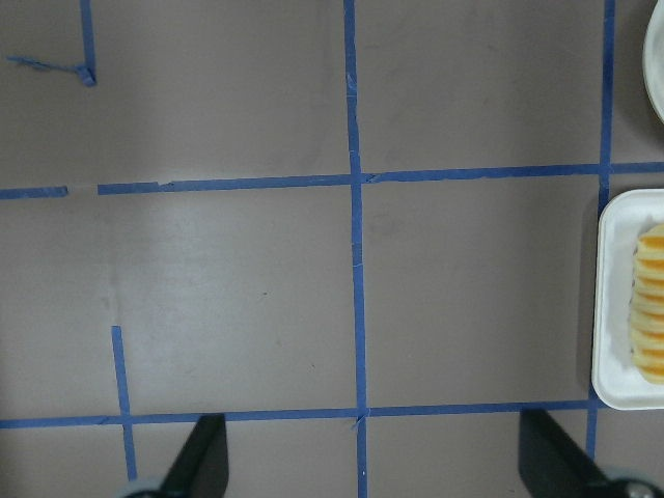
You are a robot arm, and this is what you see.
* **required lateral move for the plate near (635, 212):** Right
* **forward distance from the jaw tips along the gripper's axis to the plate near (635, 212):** 31.2 cm
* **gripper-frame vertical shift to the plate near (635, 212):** Up 6.5 cm
